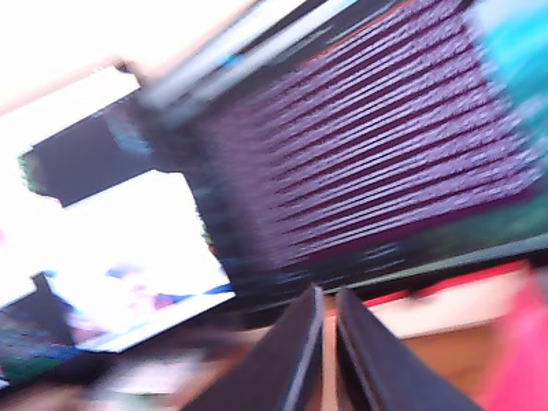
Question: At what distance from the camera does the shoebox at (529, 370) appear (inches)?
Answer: ~17.4 inches

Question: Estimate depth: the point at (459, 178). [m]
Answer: ~0.509 meters

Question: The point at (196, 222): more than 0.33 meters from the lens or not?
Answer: yes

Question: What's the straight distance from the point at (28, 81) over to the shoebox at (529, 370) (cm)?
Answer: ~75.6 centimeters

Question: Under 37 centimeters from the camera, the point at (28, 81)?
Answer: no

